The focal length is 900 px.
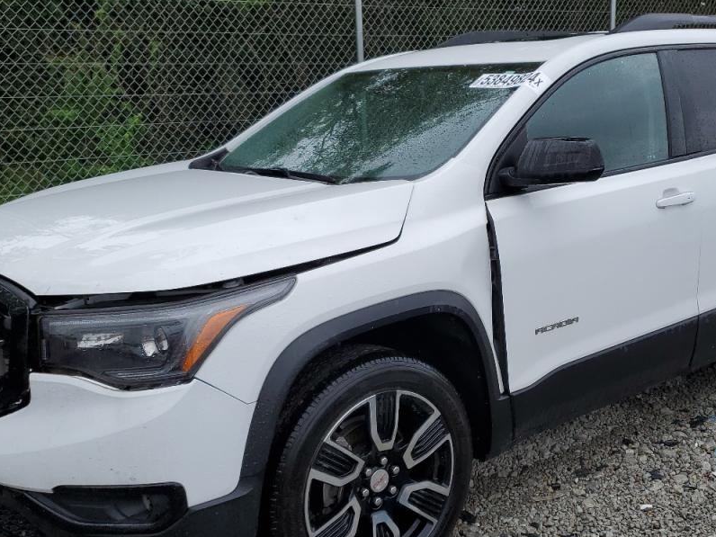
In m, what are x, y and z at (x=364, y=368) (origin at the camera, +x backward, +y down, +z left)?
(-2.75, 0.31, -0.02)

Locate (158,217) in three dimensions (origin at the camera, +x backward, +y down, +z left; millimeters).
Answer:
(-2833, -157, 612)

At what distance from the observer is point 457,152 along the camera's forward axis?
3.11 metres

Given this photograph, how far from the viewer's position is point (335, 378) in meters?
2.72

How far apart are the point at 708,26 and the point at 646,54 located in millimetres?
724

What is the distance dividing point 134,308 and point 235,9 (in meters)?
5.23

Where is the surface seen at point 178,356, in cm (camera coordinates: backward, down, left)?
(-243, 24, 48)

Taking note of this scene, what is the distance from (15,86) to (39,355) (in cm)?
457

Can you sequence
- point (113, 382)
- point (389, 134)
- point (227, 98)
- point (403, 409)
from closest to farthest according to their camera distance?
point (113, 382), point (403, 409), point (389, 134), point (227, 98)

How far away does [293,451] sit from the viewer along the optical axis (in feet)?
8.51

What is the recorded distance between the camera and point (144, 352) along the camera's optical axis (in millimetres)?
2424

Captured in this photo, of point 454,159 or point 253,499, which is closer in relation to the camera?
point 253,499

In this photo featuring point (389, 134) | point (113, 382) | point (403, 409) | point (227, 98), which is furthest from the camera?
point (227, 98)

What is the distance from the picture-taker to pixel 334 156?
3.47 meters

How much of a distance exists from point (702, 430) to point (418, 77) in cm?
211

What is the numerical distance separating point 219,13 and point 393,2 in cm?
154

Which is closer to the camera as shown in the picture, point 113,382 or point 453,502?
point 113,382

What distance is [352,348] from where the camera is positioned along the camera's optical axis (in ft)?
9.22

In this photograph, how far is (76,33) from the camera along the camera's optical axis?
6.74 meters

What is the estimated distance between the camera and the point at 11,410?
2554 millimetres

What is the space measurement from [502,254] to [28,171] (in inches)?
176

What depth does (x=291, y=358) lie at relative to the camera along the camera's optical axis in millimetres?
2556

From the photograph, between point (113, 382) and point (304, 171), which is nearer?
point (113, 382)
